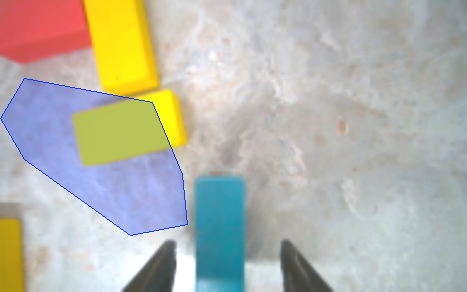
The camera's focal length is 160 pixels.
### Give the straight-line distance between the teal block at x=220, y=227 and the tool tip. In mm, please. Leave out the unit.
12

